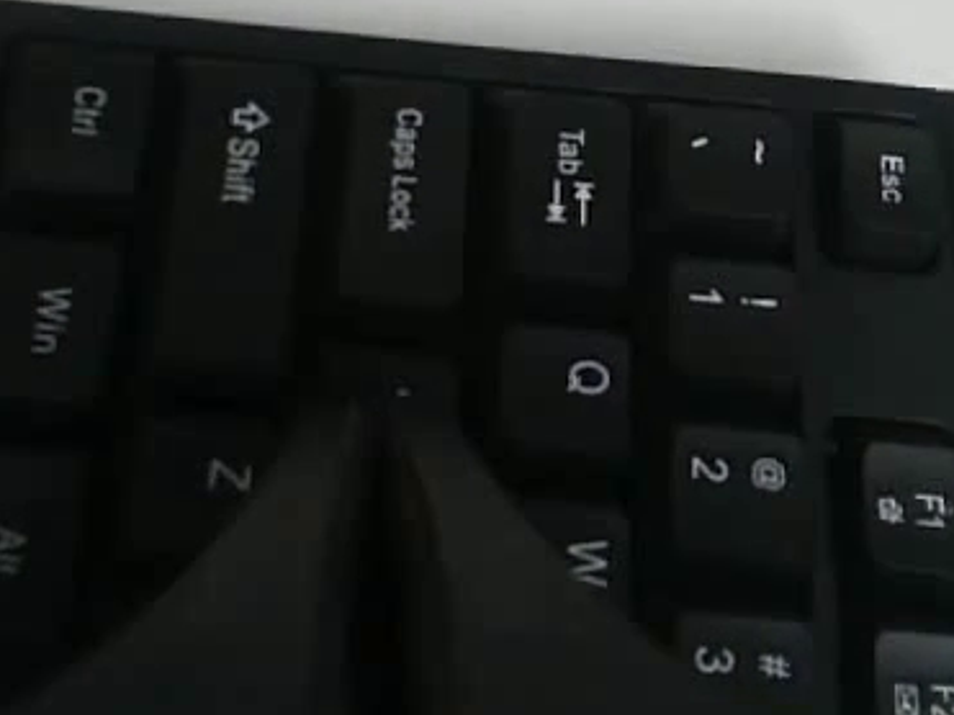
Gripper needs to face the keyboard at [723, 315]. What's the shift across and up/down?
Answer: Right by 1.5 inches, then up by 0.5 inches
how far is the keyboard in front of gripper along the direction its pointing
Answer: Around 1.0 inches
